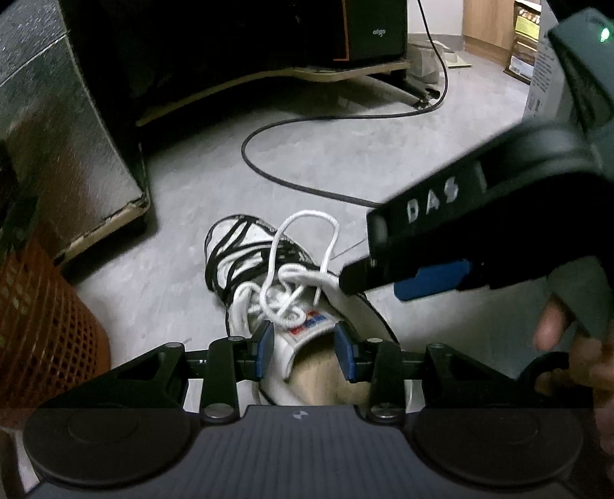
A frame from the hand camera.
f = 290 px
lens-to-pixel (406, 183) distance	41 cm
sensor-to-pixel (66, 181) distance	27 cm
sensor-to-pixel (373, 220) distance	10 cm
Euclidean pixel (406, 183)–pixel (100, 381)	43 cm
sensor-to-pixel (415, 424) distance	5 cm
sensor-to-pixel (105, 288) distance	35 cm
